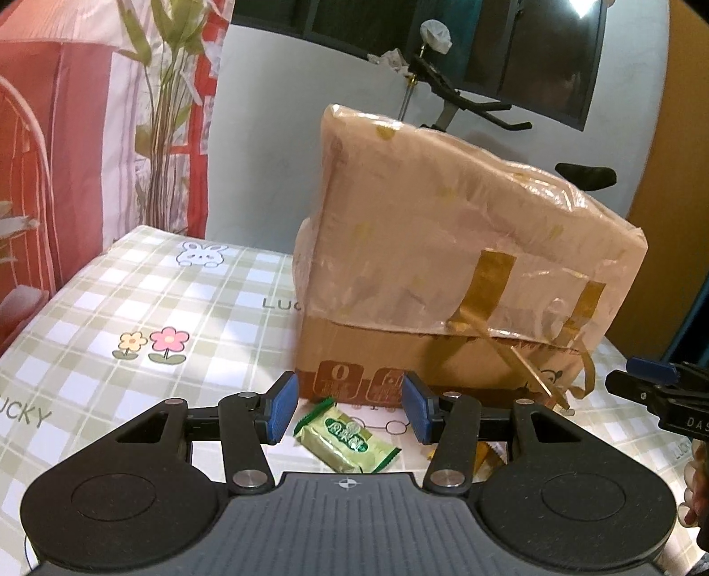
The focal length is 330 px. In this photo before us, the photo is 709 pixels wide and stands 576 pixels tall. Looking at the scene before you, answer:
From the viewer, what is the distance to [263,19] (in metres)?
0.935

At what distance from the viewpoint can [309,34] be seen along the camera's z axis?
1.074m

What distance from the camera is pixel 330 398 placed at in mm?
261

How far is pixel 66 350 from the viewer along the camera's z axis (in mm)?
229

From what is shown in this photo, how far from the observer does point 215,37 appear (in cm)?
52.9

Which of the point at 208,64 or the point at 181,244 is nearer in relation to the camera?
the point at 181,244

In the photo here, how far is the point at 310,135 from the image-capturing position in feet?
4.122

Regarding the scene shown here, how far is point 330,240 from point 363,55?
5.099ft

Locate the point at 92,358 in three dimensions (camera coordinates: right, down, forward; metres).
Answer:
(-0.244, 0.063, 0.235)

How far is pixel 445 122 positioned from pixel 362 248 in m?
1.256

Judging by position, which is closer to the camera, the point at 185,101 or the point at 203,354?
the point at 203,354

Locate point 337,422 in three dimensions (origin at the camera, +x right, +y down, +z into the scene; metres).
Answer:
(-0.012, 0.101, 0.239)

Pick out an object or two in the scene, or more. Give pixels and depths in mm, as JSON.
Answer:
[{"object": "green snack packet", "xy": [348, 438], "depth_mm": 227}, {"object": "bench", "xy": [175, 311], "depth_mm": 326}, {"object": "cardboard box", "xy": [444, 276], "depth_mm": 210}]

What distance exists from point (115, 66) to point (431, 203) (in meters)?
0.478

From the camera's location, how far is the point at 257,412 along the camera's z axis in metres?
0.093

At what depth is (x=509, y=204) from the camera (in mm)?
183

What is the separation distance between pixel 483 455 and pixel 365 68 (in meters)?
1.545

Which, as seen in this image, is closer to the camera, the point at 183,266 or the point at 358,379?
the point at 358,379
